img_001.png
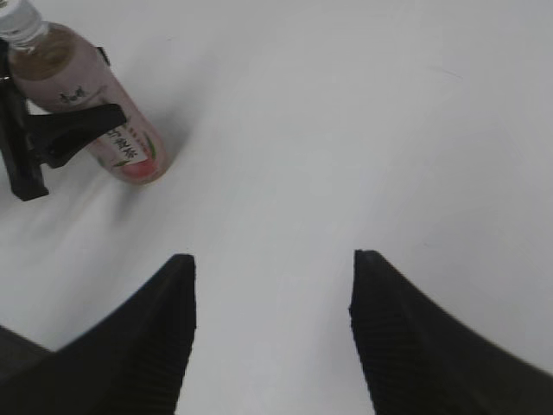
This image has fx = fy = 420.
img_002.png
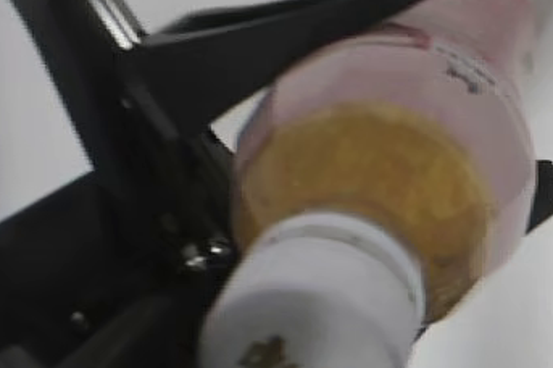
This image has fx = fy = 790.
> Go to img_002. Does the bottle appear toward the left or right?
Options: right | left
right
